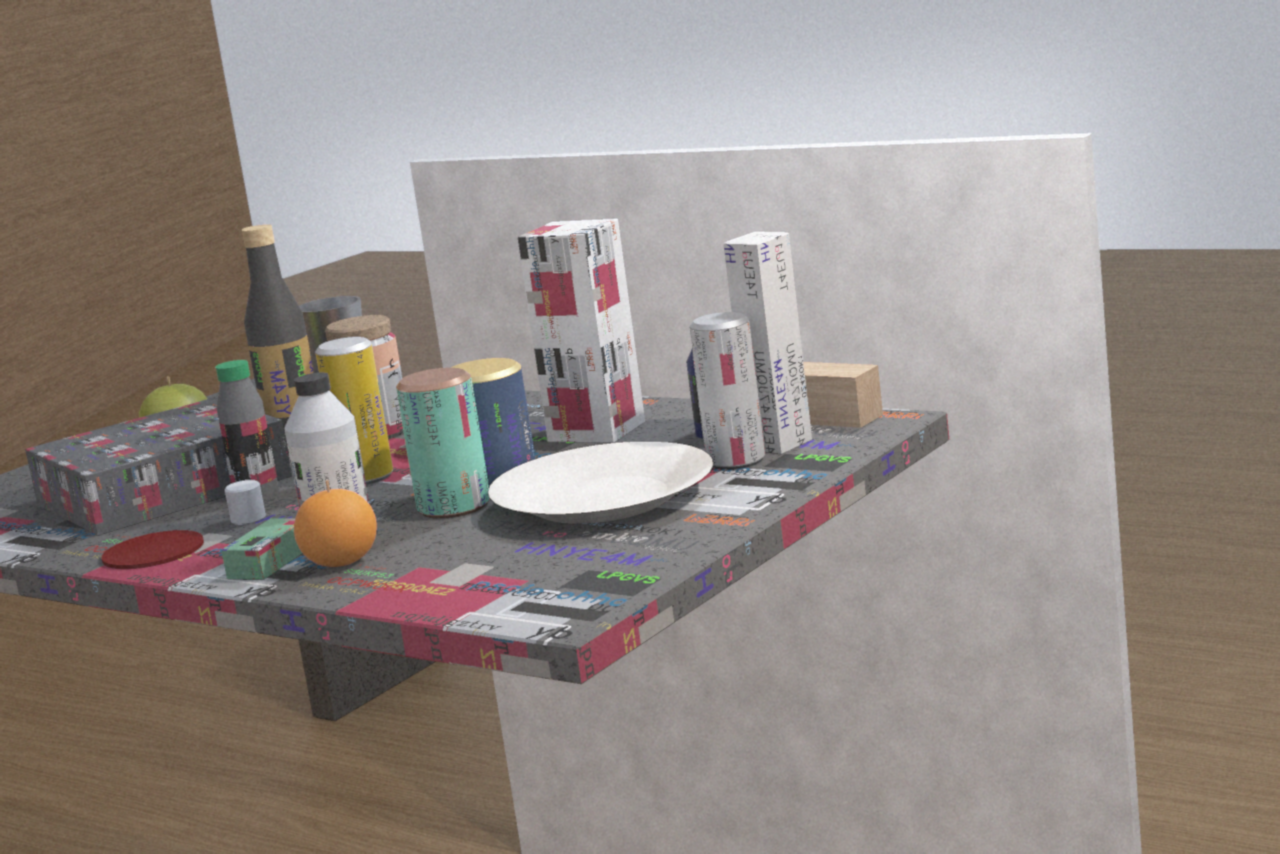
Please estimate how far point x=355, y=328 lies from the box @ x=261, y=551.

0.41 metres.

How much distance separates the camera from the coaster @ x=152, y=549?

1.75 metres.

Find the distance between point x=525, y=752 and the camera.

2.81 metres.

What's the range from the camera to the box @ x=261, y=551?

1.63 metres.

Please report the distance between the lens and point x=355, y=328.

1.99 metres.

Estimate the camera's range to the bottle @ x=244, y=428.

1.85 metres.

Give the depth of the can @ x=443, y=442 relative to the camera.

1.71 metres.

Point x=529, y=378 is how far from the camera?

2.60 metres.

